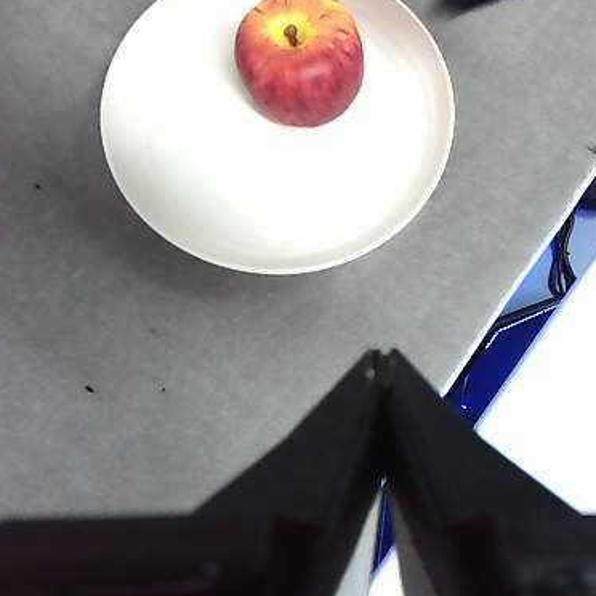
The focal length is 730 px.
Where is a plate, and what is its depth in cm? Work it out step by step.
Pixel: (258, 194)
Edges: (101, 115), (454, 115)
Apparent size = 454 - 101 = 353 px
Physical size ≈ 20.1 cm
Depth = focal length * physical size / apparent size = 730 * 20.1 / 353 = 41.6 cm
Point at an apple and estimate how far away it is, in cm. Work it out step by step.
Pixel: (297, 40)
Edges: (244, 80), (357, 35)
Apparent size = sqrt((357 - 244)^2 + (80 - 35)^2) = 122 px
Physical size ≈ 6.9 cm
Depth = focal length * physical size / apparent size = 730 * 6.9 / 122 = 41.3 cm
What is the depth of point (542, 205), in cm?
43.5
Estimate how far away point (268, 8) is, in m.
0.415
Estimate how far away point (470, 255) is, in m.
0.424
